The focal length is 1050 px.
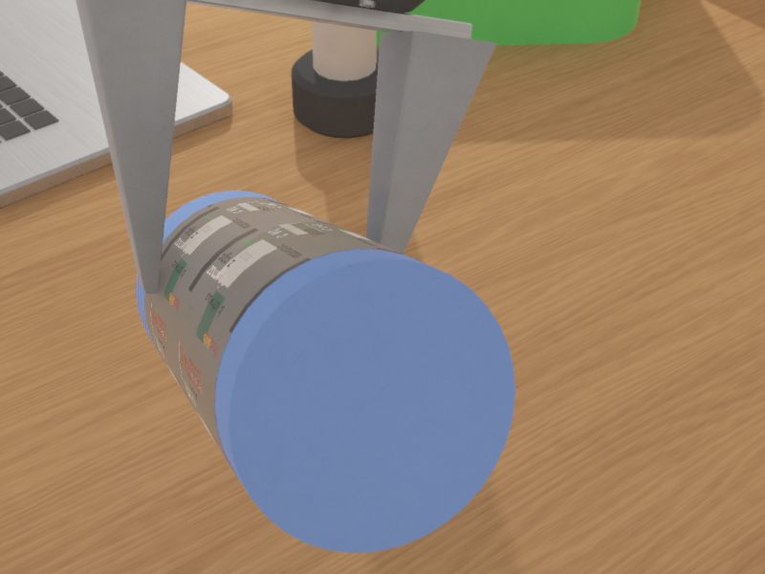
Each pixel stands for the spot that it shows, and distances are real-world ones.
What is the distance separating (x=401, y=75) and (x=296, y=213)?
5.8cm

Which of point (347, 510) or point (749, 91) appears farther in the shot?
point (749, 91)

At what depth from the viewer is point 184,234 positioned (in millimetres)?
332

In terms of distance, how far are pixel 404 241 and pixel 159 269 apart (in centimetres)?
8.0

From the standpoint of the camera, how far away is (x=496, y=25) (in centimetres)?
75.3

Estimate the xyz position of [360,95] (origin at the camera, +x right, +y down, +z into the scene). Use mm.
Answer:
(-13, -117, 644)

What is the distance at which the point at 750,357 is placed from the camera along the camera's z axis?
51.8 centimetres

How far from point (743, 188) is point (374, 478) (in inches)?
17.84

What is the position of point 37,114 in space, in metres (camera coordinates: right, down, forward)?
(-0.216, -0.108, 0.659)

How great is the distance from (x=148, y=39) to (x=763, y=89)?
53.6 centimetres

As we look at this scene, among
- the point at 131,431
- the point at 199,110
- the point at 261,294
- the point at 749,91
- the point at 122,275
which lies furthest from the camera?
the point at 749,91

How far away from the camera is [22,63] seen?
0.711 metres

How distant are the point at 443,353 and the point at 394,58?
130mm

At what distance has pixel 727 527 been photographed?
0.439 meters

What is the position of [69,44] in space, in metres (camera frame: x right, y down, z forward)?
(-0.218, -0.168, 0.732)

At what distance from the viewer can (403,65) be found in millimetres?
331

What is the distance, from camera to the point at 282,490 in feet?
0.775

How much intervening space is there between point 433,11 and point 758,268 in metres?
0.303

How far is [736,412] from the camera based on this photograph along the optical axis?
489mm

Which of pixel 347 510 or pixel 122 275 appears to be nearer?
pixel 347 510

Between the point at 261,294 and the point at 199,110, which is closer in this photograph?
the point at 261,294

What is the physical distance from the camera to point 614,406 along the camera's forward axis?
1.613ft

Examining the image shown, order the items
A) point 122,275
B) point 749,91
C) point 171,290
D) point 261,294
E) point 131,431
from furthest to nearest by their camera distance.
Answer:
point 749,91 → point 122,275 → point 131,431 → point 171,290 → point 261,294
